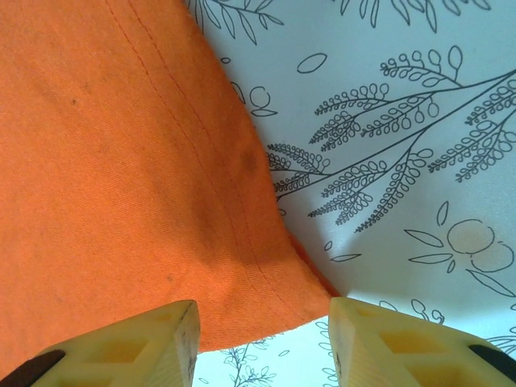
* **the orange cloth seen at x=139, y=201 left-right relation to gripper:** Left
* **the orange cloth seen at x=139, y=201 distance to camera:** 11.3 centimeters
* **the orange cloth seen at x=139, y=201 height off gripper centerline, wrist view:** Up: 2.1 centimeters
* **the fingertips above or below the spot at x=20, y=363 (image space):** Above
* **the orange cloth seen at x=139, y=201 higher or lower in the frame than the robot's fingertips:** Higher
